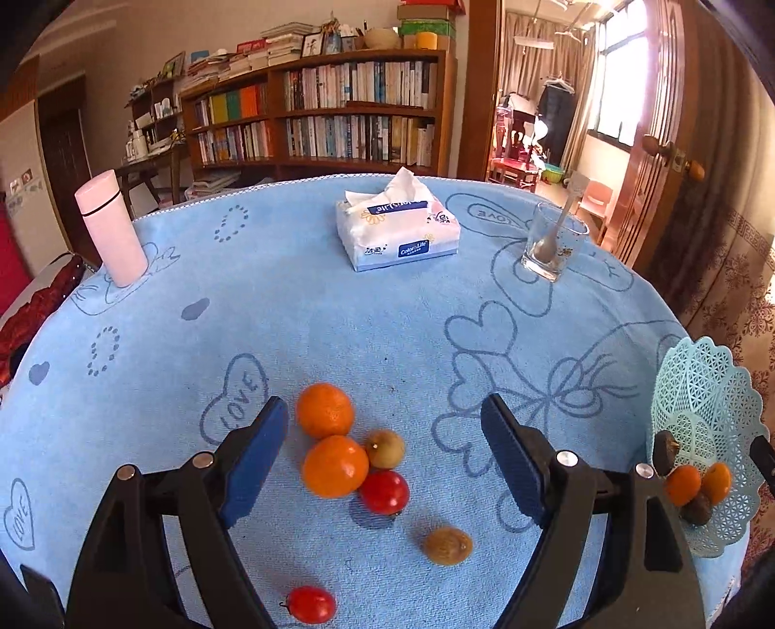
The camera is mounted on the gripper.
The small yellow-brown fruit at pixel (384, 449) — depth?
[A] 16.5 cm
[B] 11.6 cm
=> A
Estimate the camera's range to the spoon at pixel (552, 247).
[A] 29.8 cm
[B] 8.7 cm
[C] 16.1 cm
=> A
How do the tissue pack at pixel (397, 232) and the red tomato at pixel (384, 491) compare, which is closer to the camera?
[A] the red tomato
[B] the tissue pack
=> A
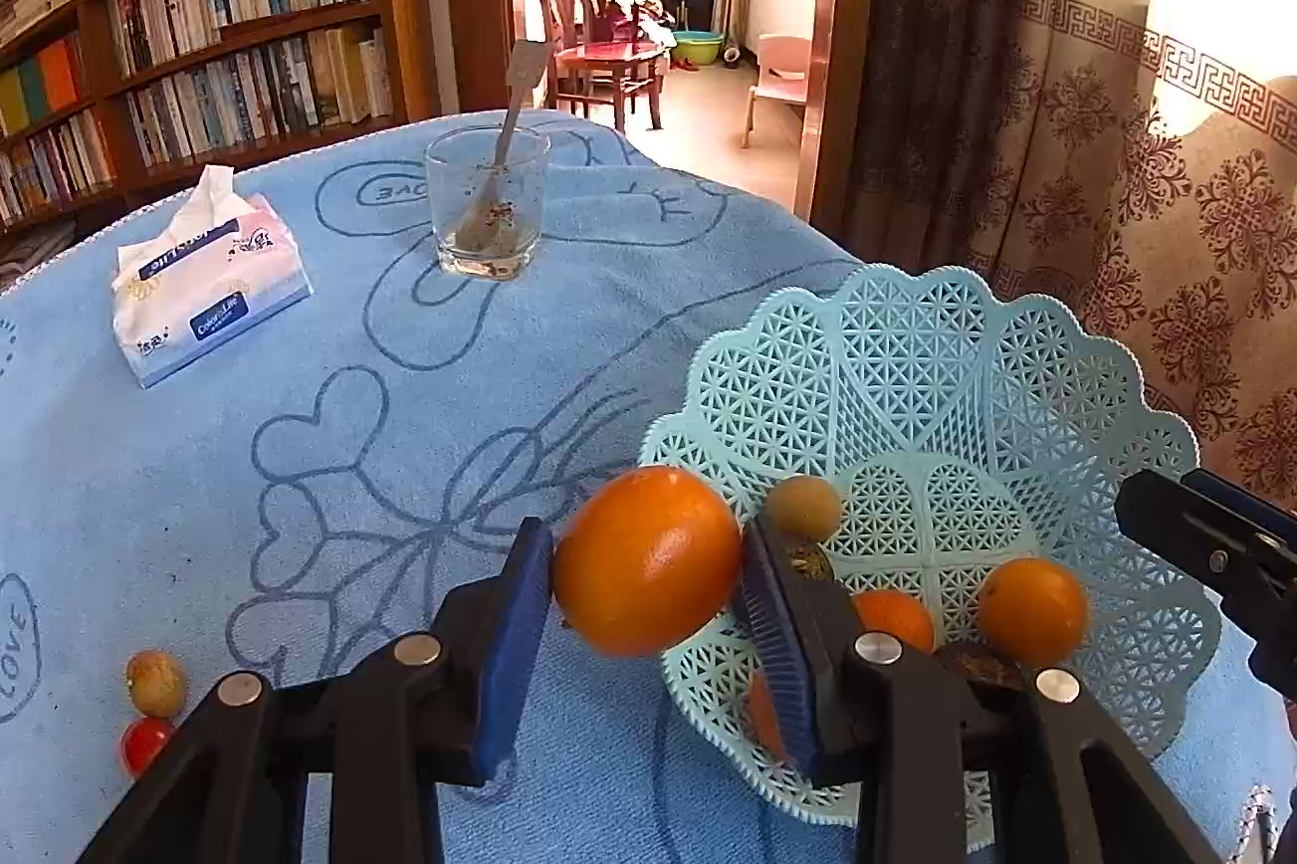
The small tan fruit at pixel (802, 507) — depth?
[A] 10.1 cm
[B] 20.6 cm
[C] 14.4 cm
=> B
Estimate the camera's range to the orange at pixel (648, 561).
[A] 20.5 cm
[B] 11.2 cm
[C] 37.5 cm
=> B
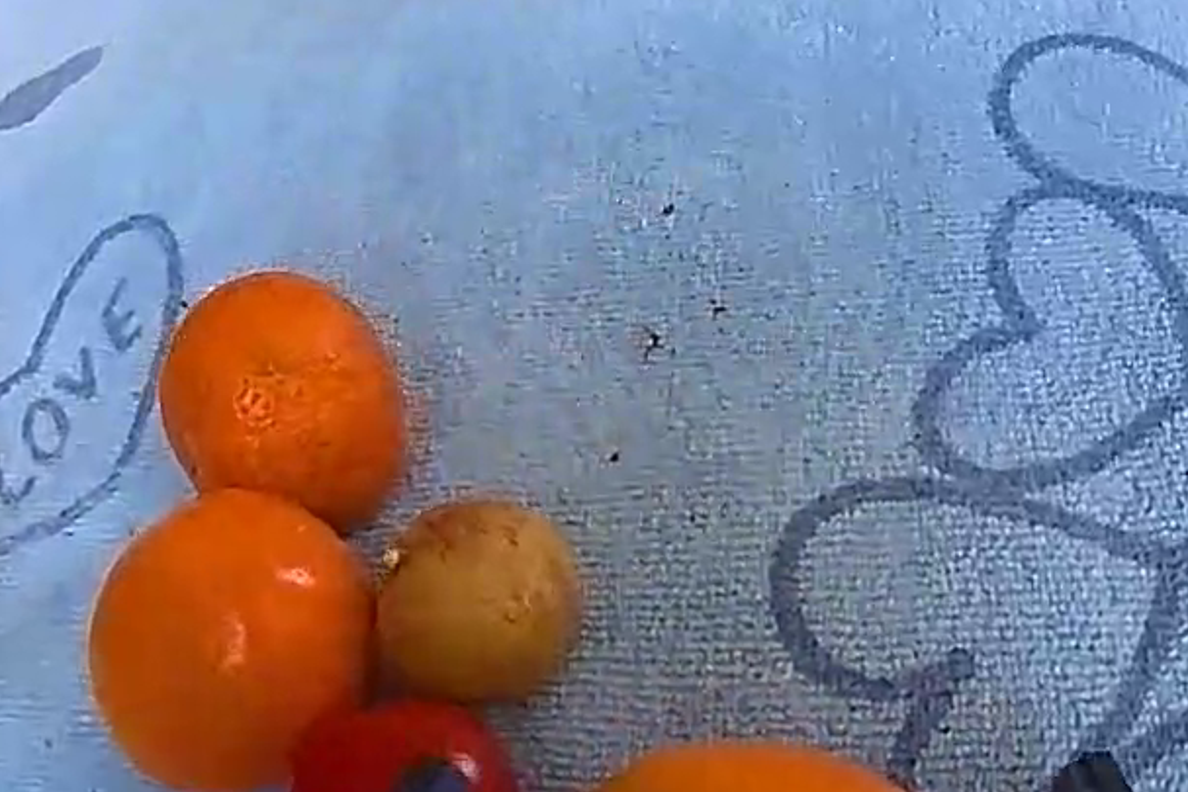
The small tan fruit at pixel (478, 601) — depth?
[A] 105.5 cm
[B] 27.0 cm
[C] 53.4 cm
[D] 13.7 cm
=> D
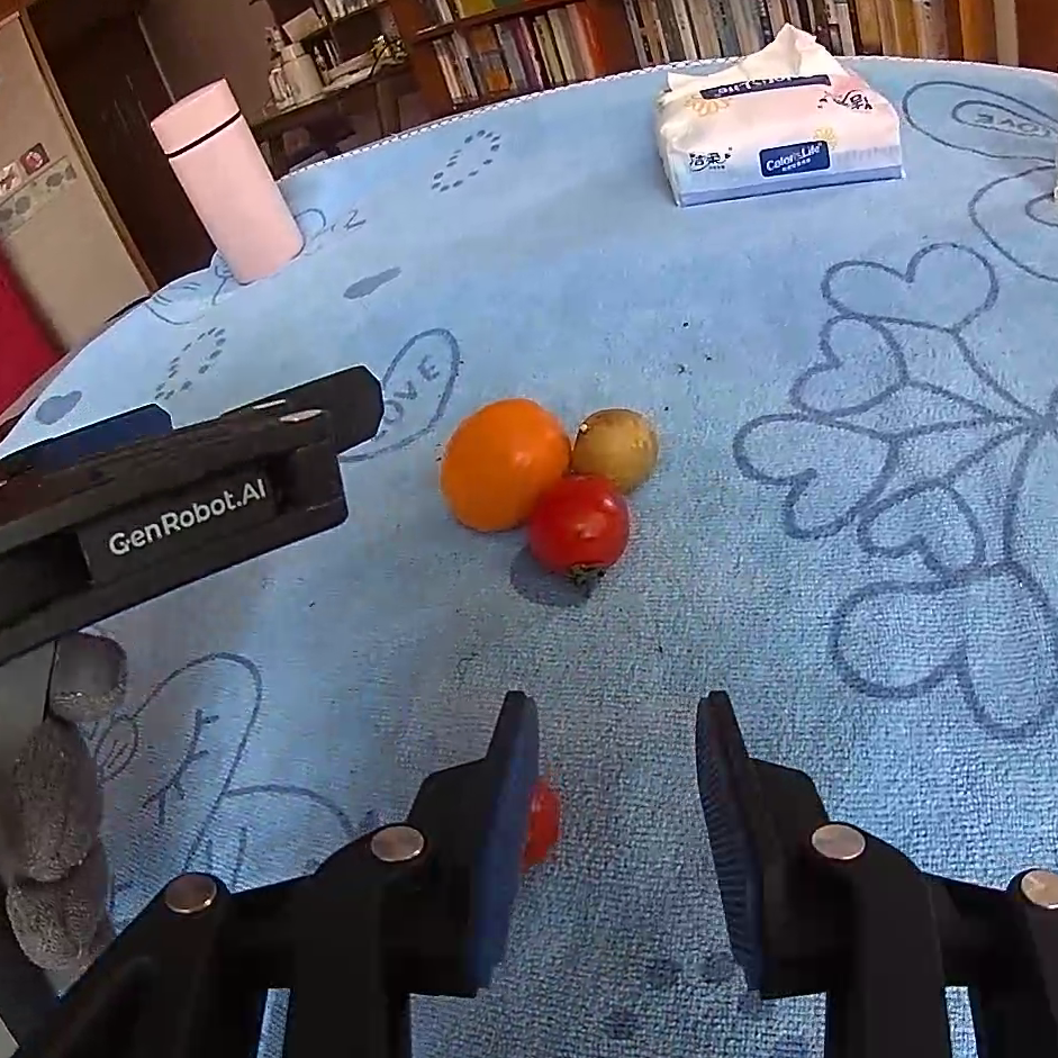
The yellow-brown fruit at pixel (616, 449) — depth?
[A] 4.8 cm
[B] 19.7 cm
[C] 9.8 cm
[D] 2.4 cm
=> B
